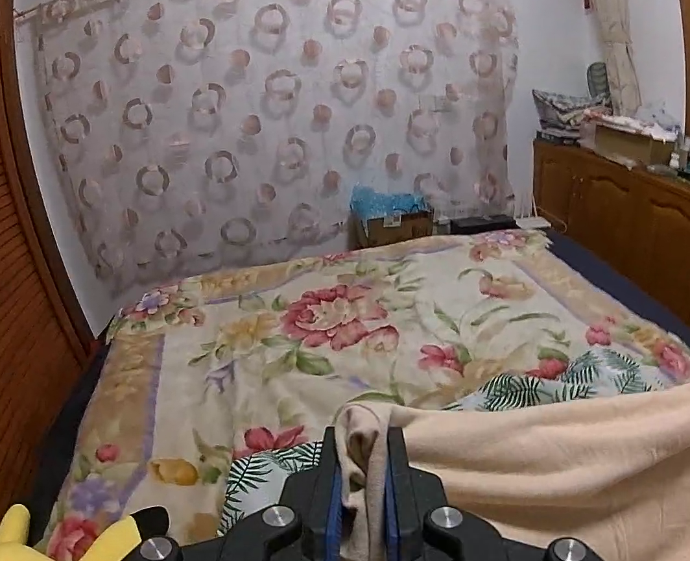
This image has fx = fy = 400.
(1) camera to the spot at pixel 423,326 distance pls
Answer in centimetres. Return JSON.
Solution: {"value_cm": 85.5}
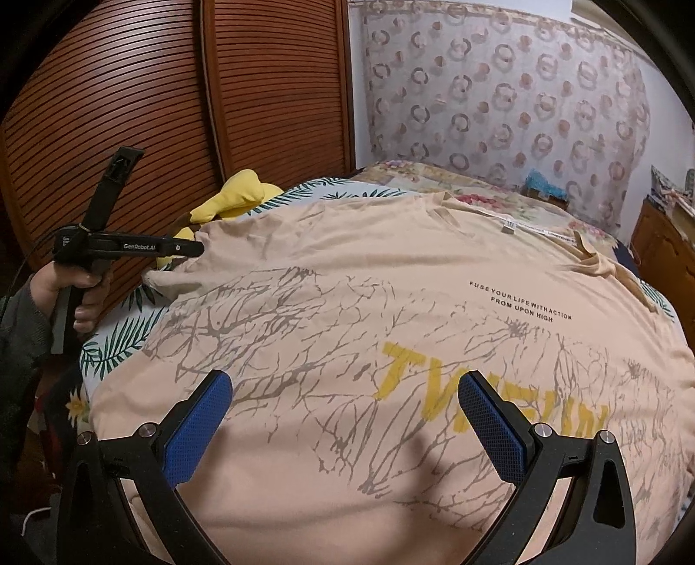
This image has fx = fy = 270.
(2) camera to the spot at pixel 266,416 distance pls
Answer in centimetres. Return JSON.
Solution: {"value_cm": 16.4}
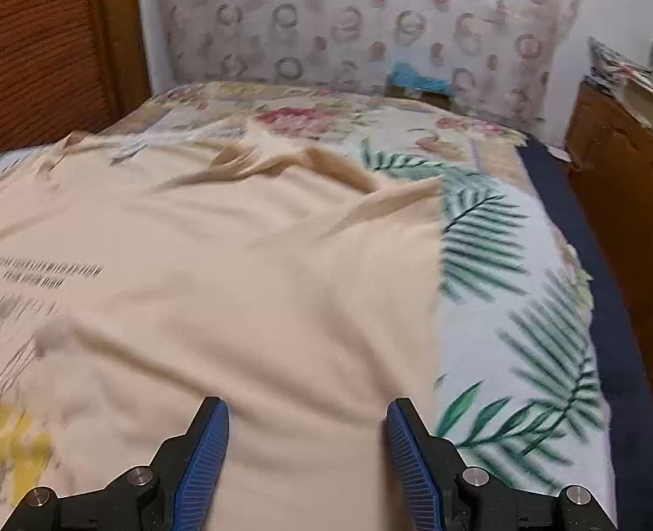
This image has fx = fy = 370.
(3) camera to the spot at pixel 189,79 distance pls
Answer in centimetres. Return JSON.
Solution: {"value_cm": 189.2}
